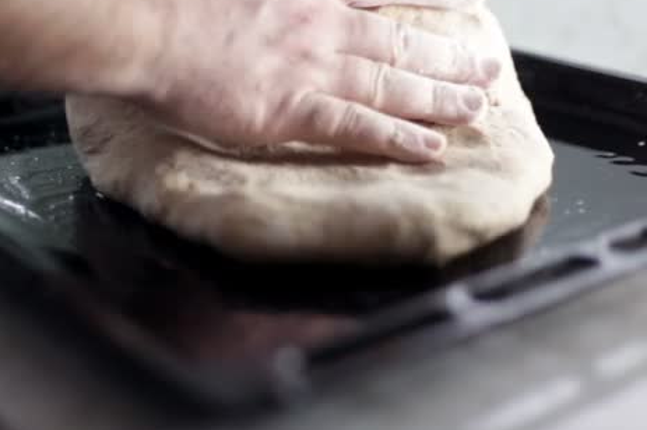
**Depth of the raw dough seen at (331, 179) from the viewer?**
74.6 centimeters from the camera.

